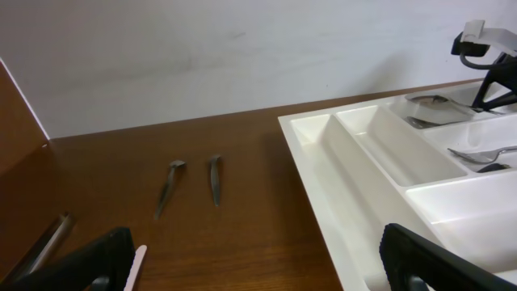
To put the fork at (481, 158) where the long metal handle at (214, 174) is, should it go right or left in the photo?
left

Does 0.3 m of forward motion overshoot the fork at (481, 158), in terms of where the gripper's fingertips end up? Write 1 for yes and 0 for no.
1

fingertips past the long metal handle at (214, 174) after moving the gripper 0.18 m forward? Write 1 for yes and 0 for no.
0

